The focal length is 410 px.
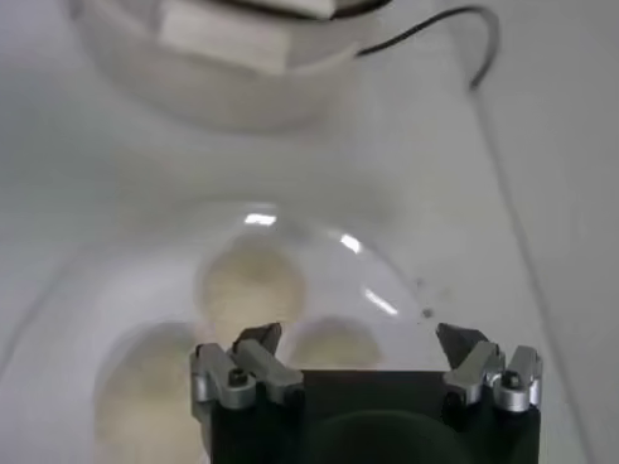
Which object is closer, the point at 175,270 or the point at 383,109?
the point at 175,270

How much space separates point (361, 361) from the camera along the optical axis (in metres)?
0.341

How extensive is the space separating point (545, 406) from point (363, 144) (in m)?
0.305

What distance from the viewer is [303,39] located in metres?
0.326

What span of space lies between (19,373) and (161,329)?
9.1 centimetres

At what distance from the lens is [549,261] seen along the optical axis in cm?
42.1

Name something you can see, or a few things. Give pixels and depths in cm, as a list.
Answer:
- baozi [251, 284]: 34.1 cm

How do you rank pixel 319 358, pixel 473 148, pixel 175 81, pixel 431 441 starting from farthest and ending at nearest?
pixel 473 148
pixel 175 81
pixel 319 358
pixel 431 441

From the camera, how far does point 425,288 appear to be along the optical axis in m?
0.373

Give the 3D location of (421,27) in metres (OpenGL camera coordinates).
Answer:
(0.135, 0.246, -0.485)

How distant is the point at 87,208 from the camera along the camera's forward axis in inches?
13.14

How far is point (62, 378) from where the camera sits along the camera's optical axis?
29.3 cm

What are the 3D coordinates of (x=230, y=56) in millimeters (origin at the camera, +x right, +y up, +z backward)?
(-66, 147, -351)

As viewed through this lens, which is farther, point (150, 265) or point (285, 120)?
point (285, 120)

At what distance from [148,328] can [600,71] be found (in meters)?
0.491

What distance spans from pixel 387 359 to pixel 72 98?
34.4 centimetres

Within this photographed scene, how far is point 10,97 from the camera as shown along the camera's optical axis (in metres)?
0.348

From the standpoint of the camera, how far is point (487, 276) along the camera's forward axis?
0.397 meters
